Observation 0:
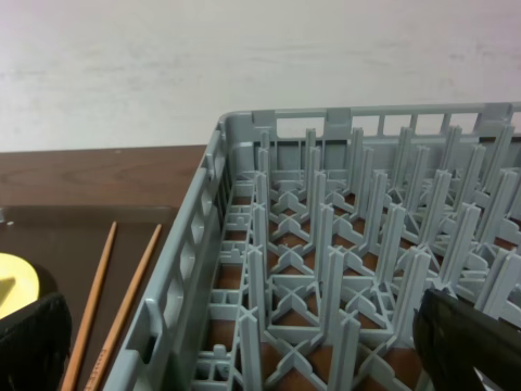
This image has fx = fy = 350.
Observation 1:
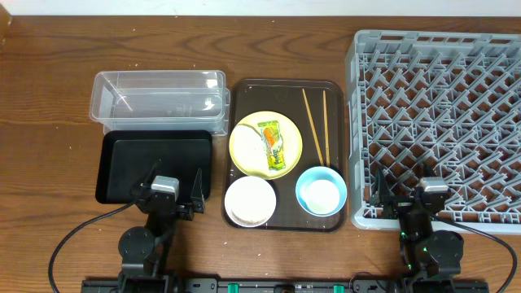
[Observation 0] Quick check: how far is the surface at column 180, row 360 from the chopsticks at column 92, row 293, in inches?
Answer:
The straight-line distance between the surface at column 180, row 360 and the chopsticks at column 92, row 293 is 5.6 in.
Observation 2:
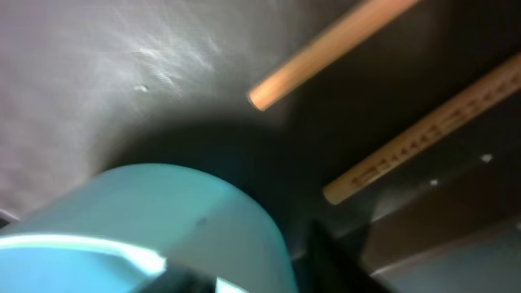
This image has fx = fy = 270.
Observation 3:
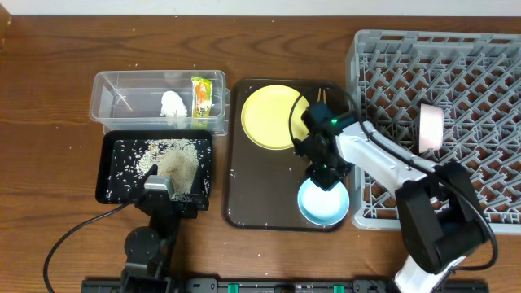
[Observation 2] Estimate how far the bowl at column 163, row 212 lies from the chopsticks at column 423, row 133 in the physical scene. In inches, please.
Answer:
Between the chopsticks at column 423, row 133 and the bowl at column 163, row 212, the distance is 3.3 in.
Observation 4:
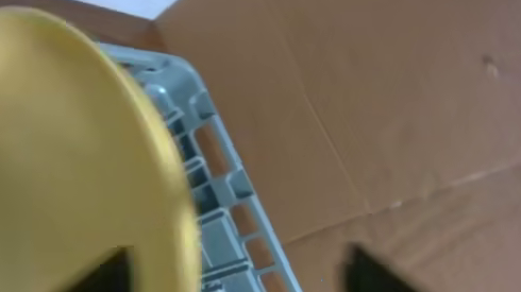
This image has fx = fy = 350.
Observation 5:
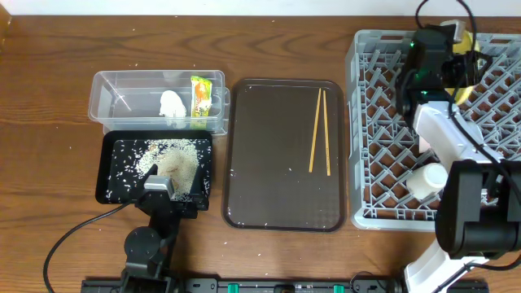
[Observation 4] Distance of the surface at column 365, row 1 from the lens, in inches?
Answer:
Seen from the camera, the surface at column 365, row 1 lies at a depth of 16.7 in.
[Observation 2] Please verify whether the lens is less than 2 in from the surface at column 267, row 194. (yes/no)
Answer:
no
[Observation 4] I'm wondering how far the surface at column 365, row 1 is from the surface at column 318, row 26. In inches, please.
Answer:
The surface at column 365, row 1 lies at a distance from the surface at column 318, row 26 of about 2.4 in.
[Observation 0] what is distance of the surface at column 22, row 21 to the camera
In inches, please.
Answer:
Measured from the camera, the surface at column 22, row 21 is 19.9 in away.
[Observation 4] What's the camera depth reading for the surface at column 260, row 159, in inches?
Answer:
The surface at column 260, row 159 has a depth from the camera of 19.7 in.
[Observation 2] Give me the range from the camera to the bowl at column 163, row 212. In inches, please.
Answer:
The z-distance from the camera to the bowl at column 163, row 212 is 2.9 in.
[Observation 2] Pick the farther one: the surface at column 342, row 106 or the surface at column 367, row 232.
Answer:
Between the surface at column 342, row 106 and the surface at column 367, row 232, the more distant from the lens is the surface at column 367, row 232.
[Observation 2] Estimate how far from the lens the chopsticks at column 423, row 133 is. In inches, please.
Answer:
The camera is separated from the chopsticks at column 423, row 133 by 3.4 in.
